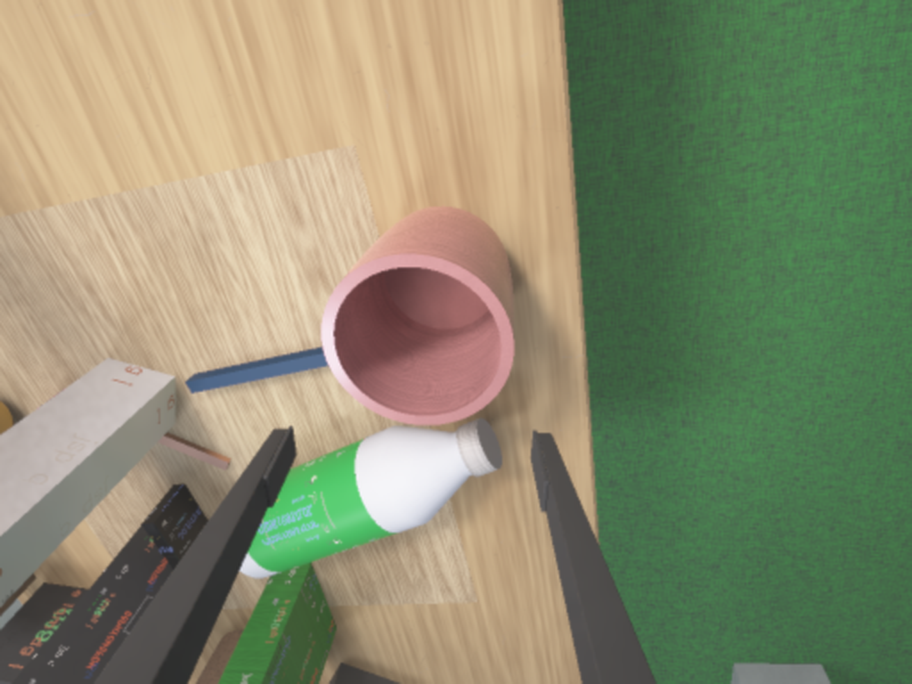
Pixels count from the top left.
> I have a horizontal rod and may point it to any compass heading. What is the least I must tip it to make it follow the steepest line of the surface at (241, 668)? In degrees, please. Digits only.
90
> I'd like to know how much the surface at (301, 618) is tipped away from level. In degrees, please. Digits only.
90
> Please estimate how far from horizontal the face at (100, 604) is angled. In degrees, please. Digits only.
90
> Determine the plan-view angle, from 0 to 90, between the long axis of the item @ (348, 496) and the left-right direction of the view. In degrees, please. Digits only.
30
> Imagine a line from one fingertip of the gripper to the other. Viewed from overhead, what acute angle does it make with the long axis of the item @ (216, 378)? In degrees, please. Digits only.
17
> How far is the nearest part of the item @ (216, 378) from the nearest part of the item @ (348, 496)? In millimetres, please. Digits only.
45
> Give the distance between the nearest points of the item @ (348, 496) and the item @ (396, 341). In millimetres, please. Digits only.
43
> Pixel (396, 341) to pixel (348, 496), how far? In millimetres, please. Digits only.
96
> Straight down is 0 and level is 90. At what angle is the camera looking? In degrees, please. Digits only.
29
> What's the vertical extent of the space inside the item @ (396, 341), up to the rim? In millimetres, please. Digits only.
76
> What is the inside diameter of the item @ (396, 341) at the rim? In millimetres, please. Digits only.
67
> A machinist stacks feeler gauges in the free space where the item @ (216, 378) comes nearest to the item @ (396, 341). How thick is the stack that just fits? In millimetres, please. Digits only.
28
